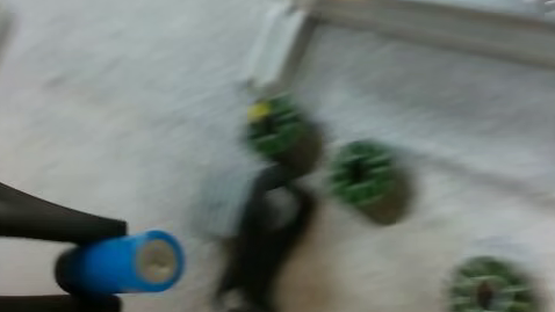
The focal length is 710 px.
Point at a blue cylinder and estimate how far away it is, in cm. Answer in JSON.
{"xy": [144, 262], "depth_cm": 20.1}
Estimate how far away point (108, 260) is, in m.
0.215
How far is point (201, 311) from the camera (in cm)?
45.0
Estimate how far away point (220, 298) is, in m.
0.414
